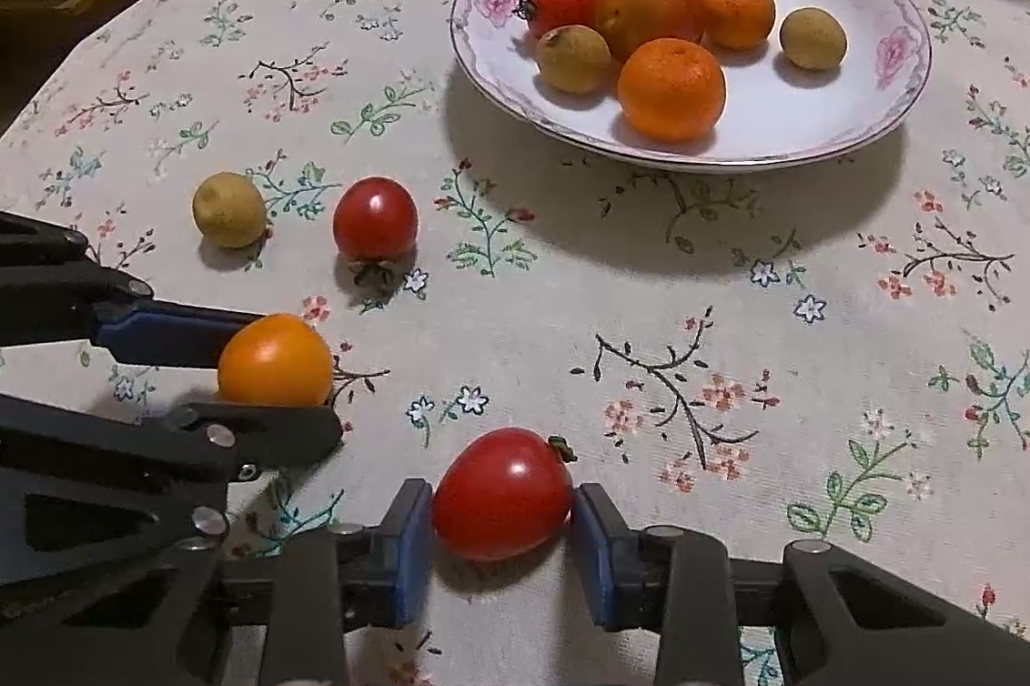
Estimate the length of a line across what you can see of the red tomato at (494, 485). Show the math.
Real size ≈ 2.5 cm
Edge pixels: (472, 441), (527, 550)
Size in pixels = √((527 - 472)² + (550 - 441)²) = 122 px
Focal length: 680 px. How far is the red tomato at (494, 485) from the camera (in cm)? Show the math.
Depth = focal length · real size / size in pixels = 680 · 2.5 / 122 = 13.9 cm
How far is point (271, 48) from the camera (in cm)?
29.0
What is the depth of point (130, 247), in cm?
23.7
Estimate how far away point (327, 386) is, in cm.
18.2
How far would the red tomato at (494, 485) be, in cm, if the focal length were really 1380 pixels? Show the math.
Depth = focal length · real size / size in pixels = 1380 · 2.5 / 122 = 28.3 cm
